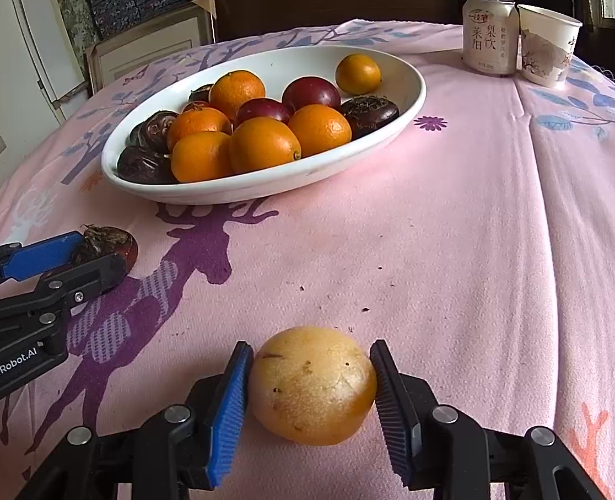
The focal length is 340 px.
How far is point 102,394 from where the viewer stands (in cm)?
13.1

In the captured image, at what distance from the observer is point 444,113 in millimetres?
242

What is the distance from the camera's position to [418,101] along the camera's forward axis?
7.43 inches

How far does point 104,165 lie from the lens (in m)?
0.202

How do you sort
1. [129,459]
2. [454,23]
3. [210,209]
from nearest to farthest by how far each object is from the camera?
1. [129,459]
2. [210,209]
3. [454,23]

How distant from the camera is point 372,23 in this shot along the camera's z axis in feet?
1.570

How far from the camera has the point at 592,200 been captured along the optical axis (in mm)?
152

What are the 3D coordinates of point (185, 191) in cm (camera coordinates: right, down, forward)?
(-6.1, -3.0, 16.1)

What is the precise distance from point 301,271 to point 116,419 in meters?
0.114

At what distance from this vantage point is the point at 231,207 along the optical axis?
201mm

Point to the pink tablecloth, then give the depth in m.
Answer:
[503,231], 0.154 m

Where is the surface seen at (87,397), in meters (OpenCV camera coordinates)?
(-0.110, 0.071, 0.131)

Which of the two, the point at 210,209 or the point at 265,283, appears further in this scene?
the point at 210,209

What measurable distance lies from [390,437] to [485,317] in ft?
0.240

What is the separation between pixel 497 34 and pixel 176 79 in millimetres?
423

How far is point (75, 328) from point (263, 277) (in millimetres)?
119

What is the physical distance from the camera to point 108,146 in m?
0.227

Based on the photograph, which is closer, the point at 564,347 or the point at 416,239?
the point at 564,347
